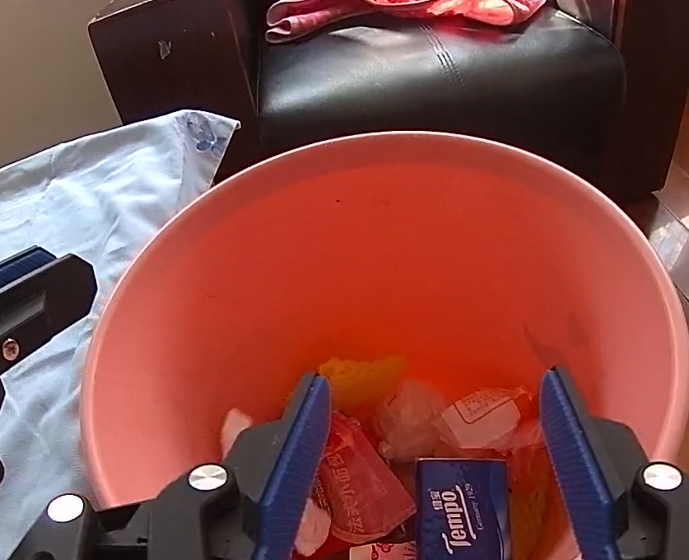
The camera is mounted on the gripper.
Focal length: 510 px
Let me know whether the surface at (412,11) is farther from the camera than 20 inches. -> yes
Say whether the surface at (418,454) is located less than 9.8 inches from the camera that shot this. -> no
What distance separates the surface at (304,122) from the camera? -> approx. 25.2 inches
Compute the depth of the surface at (357,152) in camera coordinates. -> approx. 9.7 inches
Is the surface at (268,2) further away from the camera than the surface at (343,139)? -> yes
Quick one: depth of the surface at (291,347)? -> approx. 11.5 inches
